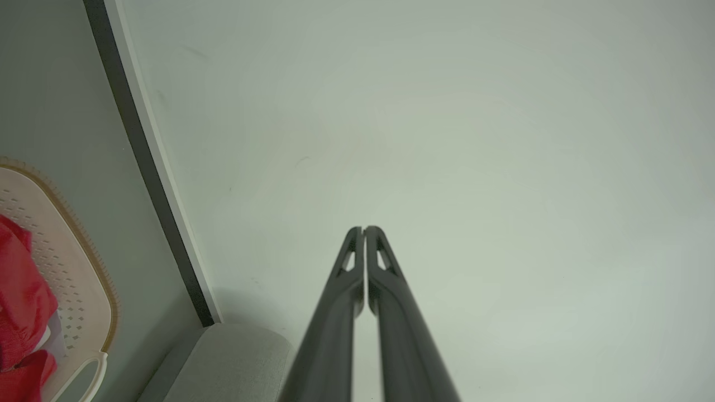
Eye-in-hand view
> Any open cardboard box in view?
no
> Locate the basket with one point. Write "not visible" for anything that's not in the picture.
67,268
